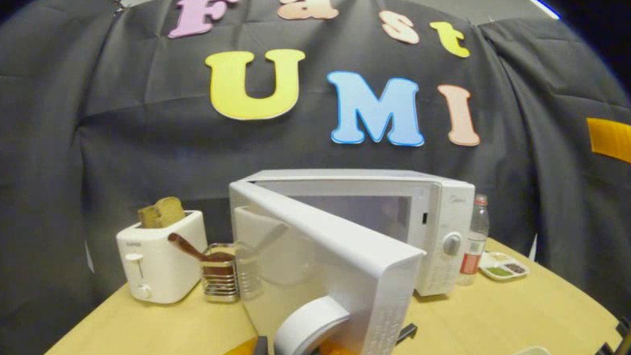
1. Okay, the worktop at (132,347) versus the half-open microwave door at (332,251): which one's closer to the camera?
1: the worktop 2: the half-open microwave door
2
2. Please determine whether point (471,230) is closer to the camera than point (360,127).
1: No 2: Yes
2
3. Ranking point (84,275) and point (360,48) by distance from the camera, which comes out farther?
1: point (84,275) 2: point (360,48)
2
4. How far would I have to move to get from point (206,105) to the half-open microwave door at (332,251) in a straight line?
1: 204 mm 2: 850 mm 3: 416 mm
2
